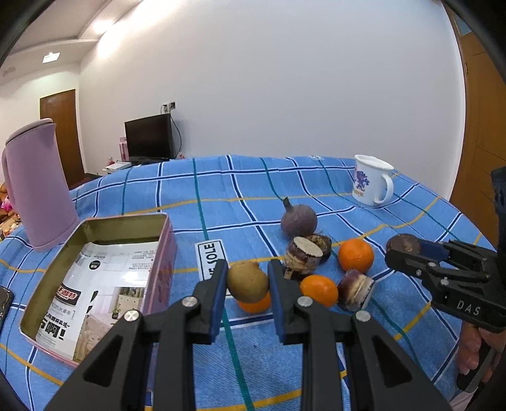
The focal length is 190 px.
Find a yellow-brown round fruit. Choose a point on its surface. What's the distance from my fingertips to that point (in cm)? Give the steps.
Where the fingertips would meet: at (247, 266), depth ≈ 13.1 cm
Yellow-brown round fruit: at (247, 280), depth ≈ 10.4 cm
Forward = object depth − fingertip depth = 10.4 − 13.1 = -2.7 cm
Right of the fingertips ≈ 0.0 cm
Down from the fingertips ≈ 0.1 cm
Total distance = √(forward² + right² + down²) = √((-2.7)² + 0.0² + 0.1²) = 2.7 cm
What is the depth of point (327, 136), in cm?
116.7
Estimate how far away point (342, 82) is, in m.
0.94
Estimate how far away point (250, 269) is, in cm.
10.8
